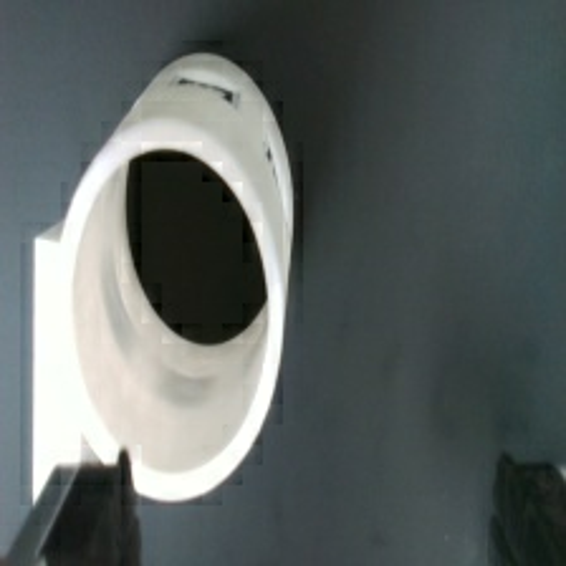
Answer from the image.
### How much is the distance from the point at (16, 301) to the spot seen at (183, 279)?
83 millimeters

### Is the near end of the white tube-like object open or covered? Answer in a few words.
It is open.

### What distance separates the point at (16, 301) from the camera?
202 millimeters

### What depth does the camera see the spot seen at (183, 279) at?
208 millimeters

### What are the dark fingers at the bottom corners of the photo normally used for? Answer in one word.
Gripping

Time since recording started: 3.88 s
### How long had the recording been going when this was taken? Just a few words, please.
3.88 seconds

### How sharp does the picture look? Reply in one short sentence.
The picture looks soft and slightly blurry, with blocky compression marks.

